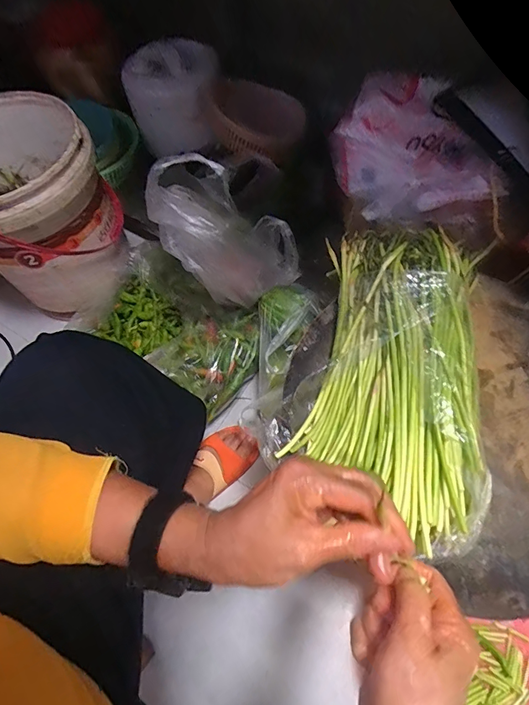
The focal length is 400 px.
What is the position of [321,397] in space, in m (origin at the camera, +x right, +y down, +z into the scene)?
(0.071, 0.056, 0.503)

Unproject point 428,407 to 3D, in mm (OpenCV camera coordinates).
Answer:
(182, 61, 446)

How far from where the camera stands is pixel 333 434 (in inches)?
18.78

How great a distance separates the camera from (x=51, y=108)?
0.757 meters

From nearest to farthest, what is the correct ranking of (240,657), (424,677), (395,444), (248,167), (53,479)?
(424,677) < (53,479) < (395,444) < (240,657) < (248,167)

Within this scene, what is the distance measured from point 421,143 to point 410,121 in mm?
37

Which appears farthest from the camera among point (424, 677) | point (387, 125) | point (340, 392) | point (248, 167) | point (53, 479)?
point (248, 167)

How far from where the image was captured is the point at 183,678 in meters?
0.655

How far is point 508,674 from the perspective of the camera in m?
0.612

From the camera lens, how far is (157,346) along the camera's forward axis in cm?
78.3

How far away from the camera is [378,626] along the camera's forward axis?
291mm

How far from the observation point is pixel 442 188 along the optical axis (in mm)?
579

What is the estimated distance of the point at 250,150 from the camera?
31.57 inches

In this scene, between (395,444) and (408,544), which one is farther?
(395,444)

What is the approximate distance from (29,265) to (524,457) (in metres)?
0.875

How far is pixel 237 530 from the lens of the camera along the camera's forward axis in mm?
266

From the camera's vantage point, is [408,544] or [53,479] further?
[53,479]

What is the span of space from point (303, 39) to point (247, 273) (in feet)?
1.906

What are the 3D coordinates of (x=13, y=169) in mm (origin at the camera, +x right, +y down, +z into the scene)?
(-539, -392, 857)

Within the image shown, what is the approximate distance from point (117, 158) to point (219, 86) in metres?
0.302

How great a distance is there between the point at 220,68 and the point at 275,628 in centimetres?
116.7

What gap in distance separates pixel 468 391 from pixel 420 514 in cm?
15.3

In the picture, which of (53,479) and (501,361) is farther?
(501,361)
